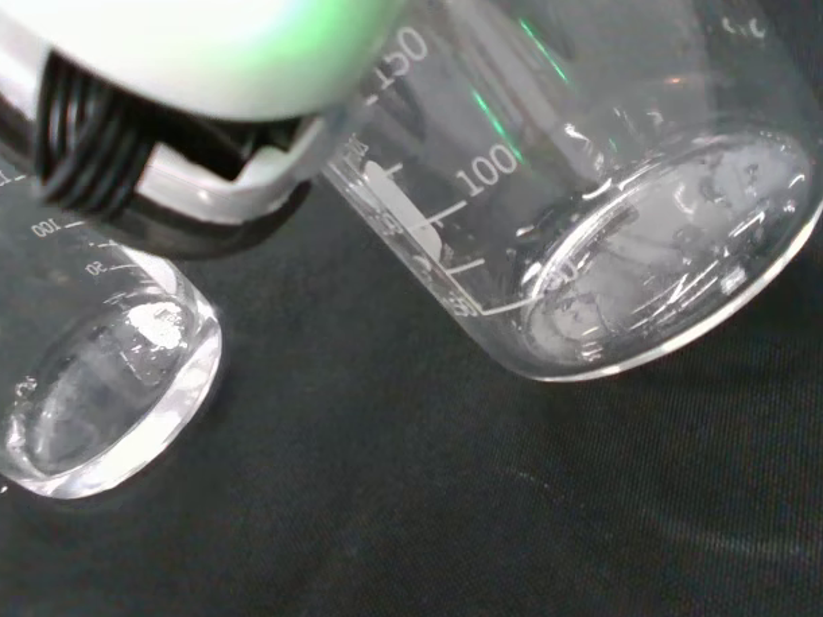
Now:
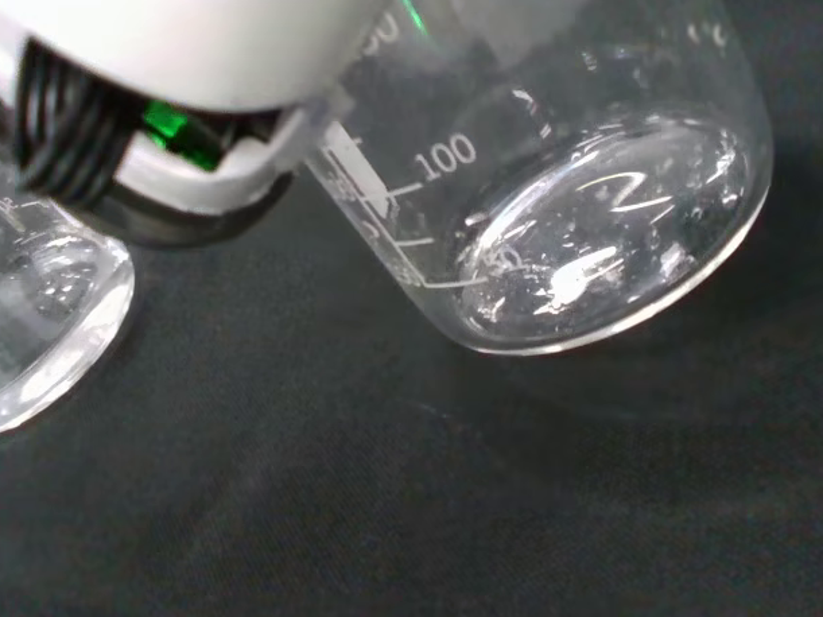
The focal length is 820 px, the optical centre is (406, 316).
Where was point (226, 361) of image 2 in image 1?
[318, 424]
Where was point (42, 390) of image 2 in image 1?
[139, 451]
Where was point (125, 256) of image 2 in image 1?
[209, 313]
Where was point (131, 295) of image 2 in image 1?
[219, 355]
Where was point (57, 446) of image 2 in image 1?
[156, 508]
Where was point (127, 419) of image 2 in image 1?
[224, 481]
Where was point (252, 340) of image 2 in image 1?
[342, 402]
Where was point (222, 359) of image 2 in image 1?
[314, 421]
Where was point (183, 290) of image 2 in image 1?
[269, 349]
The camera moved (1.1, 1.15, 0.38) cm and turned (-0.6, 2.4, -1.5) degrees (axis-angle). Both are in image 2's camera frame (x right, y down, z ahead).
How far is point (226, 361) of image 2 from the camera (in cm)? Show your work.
Match in image 1: (318, 424)
Lens distortion: small
Without the rotation = (318, 424) rotated by (0.6, -2.4, 1.5) degrees = (281, 413)
Parallax in x = 281 - 226 = 55 px
Pixels from centre = 281 - 406 = -125 px
Depth = (focal length × move right - pixels from centre × move ahead) / parallax = (820 × 1.1 - (-125) × 0.38) / 55 = (902 - (-47.5)) / 55 = 949.5 / 55 = 17.3 cm
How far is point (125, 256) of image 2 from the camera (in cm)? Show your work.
Match in image 1: (209, 313)
Lens distortion: small
Without the rotation = (209, 313) rotated by (0.6, -2.4, 1.5) degrees = (173, 299)
Parallax in x = 173 - 125 = 48 px
Pixels from centre = 173 - 406 = -233 px
Depth = (focal length × move right - pixels from centre × move ahead) / parallax = (820 × 1.1 - (-233) × 0.38) / 48 = (902 - (-88.54)) / 48 = 990.54 / 48 = 20.6 cm
